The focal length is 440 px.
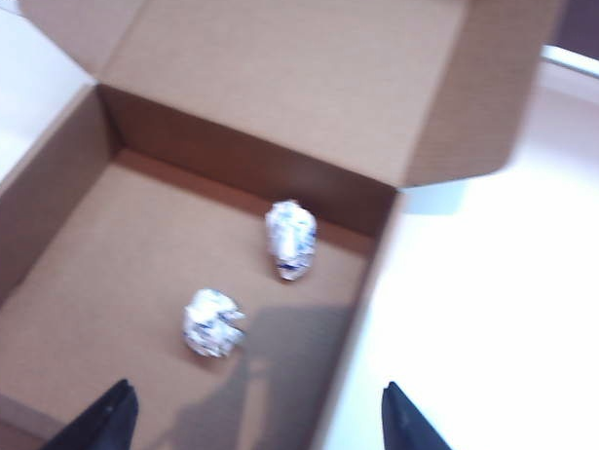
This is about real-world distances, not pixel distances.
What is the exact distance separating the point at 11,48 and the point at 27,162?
0.180 metres

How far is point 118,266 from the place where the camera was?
0.282m

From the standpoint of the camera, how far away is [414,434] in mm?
81

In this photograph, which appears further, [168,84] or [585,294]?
[585,294]

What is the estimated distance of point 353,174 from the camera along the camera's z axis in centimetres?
25.4

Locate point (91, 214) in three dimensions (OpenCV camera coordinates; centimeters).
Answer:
(-13.9, -0.7, 29.7)

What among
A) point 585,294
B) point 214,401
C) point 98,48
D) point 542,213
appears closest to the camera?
point 214,401

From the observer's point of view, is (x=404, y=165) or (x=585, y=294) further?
(x=585, y=294)

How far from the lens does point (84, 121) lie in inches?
10.80

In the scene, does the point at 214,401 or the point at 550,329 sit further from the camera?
the point at 550,329

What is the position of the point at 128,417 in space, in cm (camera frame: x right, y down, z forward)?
(-3.7, 4.1, 9.6)

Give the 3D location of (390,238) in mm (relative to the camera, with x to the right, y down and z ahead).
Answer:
(48, 7, 236)

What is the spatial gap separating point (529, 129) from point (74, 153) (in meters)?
0.331

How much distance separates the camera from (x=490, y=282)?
0.292 metres

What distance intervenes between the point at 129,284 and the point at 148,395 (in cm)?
6.8

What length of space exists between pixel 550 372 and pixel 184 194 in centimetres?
26.0

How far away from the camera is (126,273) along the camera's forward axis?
28.0 centimetres

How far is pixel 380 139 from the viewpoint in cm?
25.7

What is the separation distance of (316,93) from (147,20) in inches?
4.67

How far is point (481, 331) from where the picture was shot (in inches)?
10.92

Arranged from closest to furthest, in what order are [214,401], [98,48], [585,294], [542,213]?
[214,401], [98,48], [585,294], [542,213]

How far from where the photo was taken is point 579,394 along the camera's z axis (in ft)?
0.865

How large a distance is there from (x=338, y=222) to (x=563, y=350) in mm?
161
